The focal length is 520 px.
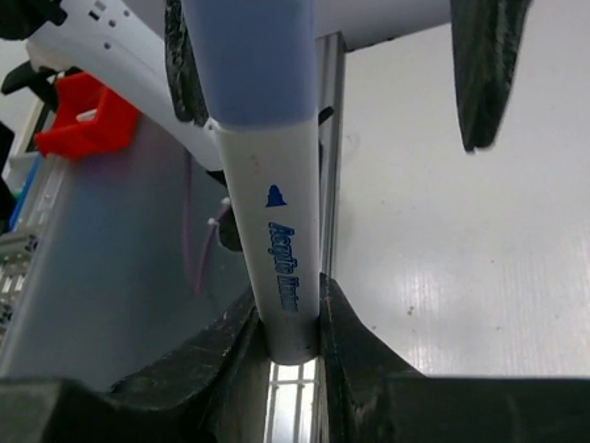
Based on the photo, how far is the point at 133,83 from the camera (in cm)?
43.4

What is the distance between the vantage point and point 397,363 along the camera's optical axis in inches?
3.40

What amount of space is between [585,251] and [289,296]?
1.451 feet

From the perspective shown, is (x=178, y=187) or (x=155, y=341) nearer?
(x=155, y=341)

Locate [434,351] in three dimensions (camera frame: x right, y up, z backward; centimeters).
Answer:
(13.1, -12.2, -47.9)

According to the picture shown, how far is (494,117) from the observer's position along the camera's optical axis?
8.5 centimetres

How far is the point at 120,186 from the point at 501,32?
2.606 ft

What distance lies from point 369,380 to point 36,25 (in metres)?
0.400

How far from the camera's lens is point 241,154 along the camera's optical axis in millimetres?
75

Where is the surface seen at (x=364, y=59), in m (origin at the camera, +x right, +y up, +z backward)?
(0.097, 0.225, -0.716)

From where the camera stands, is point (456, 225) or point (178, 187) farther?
point (178, 187)

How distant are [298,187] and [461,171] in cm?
51.3

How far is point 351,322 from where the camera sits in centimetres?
10.7

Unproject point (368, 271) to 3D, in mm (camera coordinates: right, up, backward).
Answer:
(79, -53, -552)

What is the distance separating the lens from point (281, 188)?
0.082 meters

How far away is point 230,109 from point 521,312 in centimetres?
45.7

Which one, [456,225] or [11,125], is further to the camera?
[11,125]

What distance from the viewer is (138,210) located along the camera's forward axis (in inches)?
30.08

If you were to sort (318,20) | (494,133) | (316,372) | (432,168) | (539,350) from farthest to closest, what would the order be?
1. (318,20)
2. (432,168)
3. (316,372)
4. (539,350)
5. (494,133)

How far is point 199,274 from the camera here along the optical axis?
2.131 feet

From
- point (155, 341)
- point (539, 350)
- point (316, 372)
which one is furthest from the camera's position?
point (155, 341)

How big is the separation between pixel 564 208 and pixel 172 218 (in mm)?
490

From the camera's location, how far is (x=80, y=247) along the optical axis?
2.577 feet
